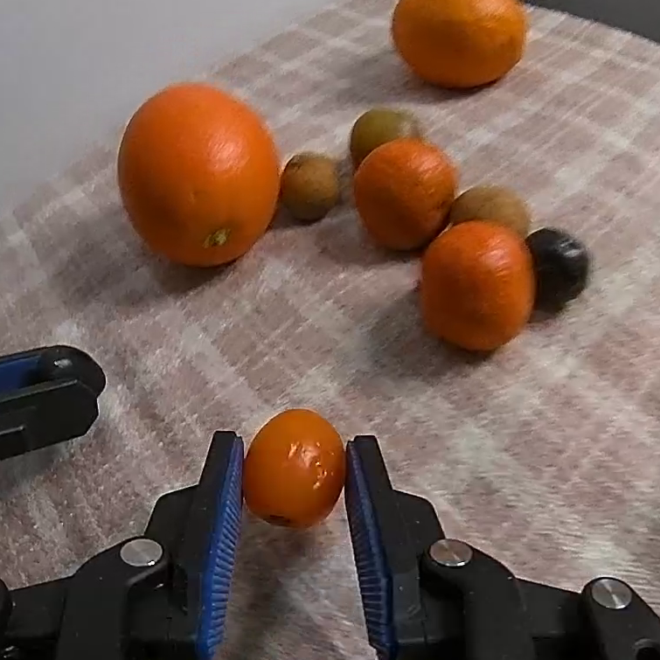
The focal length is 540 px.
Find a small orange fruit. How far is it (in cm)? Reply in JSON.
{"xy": [295, 466], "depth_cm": 11.4}
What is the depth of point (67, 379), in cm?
15.2
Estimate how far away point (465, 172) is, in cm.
21.2
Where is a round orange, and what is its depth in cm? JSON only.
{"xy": [198, 163], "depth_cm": 17.7}
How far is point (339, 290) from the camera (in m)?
0.186
